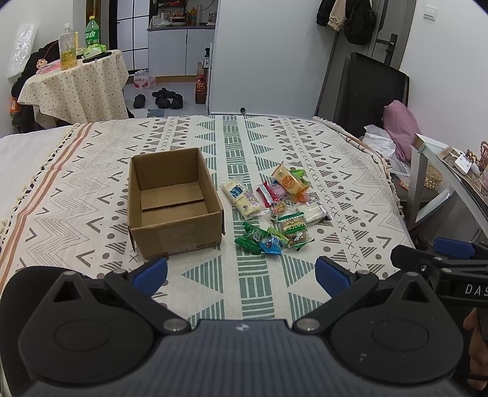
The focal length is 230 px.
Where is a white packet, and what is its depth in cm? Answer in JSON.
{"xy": [242, 198], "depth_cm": 49.3}
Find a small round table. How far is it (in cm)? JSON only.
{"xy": [73, 85], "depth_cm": 69.4}
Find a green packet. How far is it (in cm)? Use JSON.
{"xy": [253, 238], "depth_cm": 41.9}
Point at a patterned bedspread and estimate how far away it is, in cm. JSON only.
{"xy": [91, 189], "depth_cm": 49.9}
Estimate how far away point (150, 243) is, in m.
0.349
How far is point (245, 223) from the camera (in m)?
0.447
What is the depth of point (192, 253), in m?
0.413
